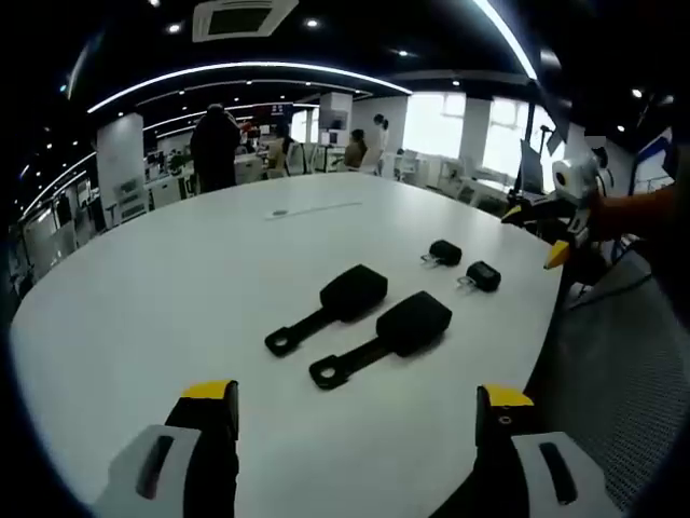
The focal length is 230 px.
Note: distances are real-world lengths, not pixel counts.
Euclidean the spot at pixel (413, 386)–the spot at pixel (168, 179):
2926 mm
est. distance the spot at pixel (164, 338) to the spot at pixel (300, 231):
320 mm
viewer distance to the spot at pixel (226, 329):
226 mm
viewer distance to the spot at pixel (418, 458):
132 mm
